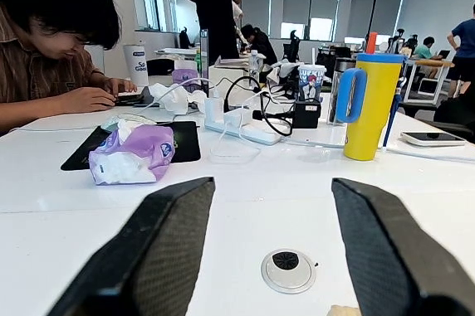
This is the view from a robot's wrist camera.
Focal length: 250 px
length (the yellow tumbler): 21 cm
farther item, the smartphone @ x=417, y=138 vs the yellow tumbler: the smartphone
